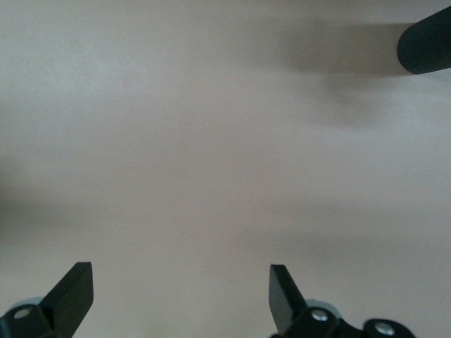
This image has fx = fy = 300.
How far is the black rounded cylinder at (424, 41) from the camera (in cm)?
51.5
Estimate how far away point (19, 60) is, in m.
0.598
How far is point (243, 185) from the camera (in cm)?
62.0
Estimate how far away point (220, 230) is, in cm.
63.5
